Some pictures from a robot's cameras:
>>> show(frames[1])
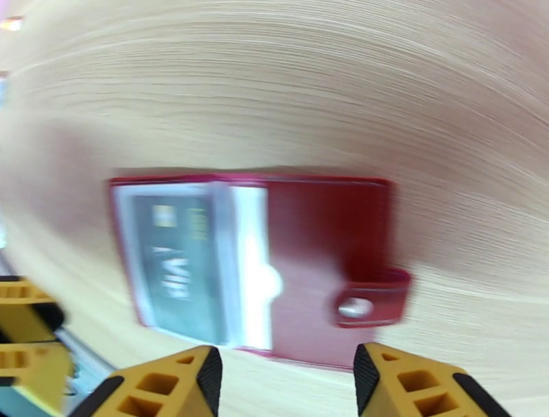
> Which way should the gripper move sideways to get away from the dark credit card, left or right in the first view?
right
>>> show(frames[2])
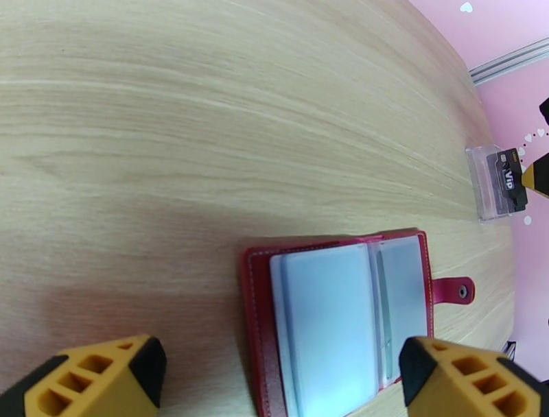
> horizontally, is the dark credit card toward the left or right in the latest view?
right
